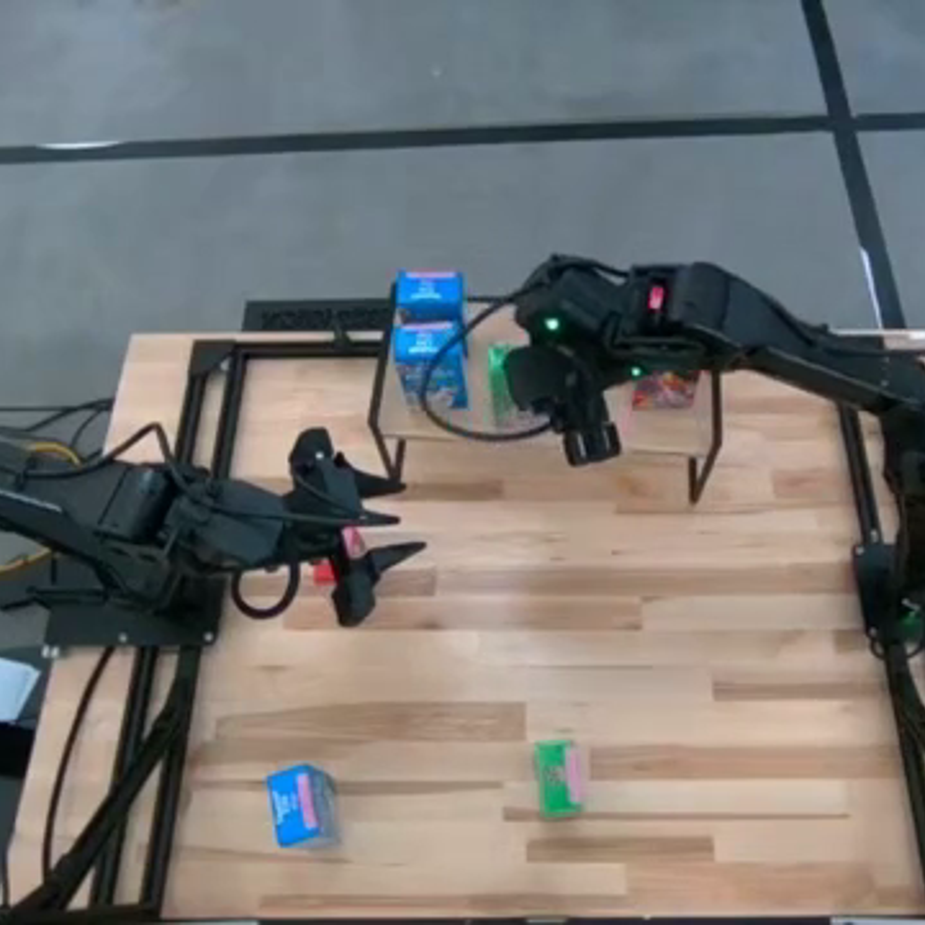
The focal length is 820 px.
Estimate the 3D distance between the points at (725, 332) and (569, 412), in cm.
21.0
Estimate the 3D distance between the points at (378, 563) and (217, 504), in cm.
16.6
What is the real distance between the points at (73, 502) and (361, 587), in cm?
24.0
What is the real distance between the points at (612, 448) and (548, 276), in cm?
19.3
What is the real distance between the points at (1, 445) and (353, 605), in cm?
31.8
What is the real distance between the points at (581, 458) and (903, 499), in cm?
31.3
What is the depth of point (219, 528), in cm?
61.6
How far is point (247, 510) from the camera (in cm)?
62.7
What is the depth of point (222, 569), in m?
0.69
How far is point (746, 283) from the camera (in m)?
0.63
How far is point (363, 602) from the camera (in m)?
0.70
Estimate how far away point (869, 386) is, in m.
0.64
